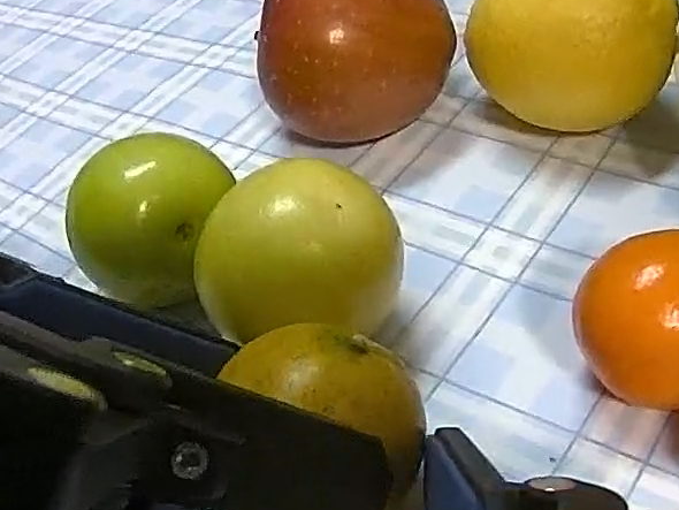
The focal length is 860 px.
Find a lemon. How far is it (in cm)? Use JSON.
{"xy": [572, 29], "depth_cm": 21.8}
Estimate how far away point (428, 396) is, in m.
0.20
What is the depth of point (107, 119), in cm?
31.4
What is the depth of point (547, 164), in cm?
24.5
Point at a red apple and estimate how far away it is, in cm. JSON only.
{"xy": [355, 45], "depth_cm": 23.8}
